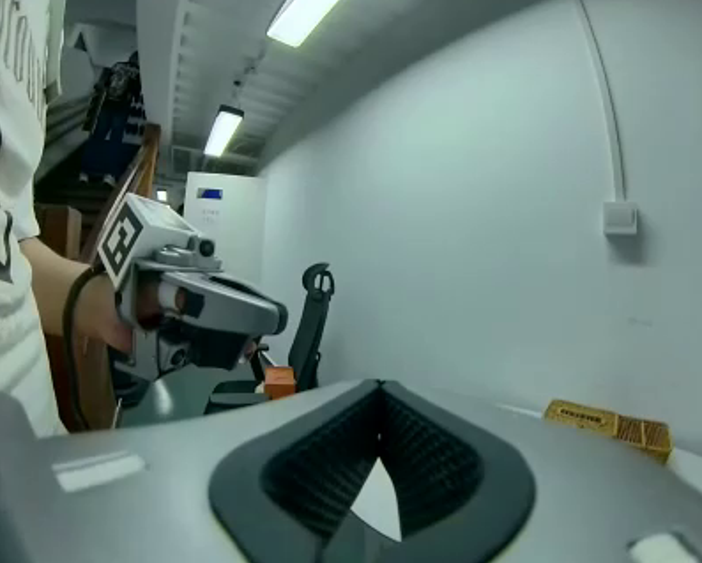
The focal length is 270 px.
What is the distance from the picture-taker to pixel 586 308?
0.585m

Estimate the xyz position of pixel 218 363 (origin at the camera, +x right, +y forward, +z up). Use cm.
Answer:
(-13.2, 25.4, -8.3)

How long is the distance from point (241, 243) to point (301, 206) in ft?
3.769

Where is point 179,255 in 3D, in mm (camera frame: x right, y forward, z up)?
(-162, 233, 21)

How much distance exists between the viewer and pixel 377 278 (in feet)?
4.360

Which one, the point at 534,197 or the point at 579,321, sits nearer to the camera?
the point at 579,321

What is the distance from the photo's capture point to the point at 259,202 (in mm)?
2929

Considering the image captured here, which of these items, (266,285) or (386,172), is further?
(266,285)

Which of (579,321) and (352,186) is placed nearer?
(579,321)

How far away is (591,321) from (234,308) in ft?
2.762

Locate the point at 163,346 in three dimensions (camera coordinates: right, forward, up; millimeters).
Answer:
(-175, 227, -62)

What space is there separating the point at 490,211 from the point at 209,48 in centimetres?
217.8

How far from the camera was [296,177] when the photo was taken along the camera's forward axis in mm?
2204

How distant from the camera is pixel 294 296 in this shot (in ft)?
7.205

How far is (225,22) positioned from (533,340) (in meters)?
2.327

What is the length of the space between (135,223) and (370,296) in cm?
121.4

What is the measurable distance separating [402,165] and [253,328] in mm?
1164

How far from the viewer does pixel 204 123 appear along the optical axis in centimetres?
261.8

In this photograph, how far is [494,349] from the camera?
2.728 ft

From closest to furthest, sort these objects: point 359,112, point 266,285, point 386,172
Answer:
point 386,172 → point 359,112 → point 266,285

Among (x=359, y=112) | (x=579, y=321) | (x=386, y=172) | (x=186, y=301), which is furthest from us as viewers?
(x=359, y=112)

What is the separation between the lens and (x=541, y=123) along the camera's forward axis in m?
0.633

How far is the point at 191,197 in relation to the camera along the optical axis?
2.705 m
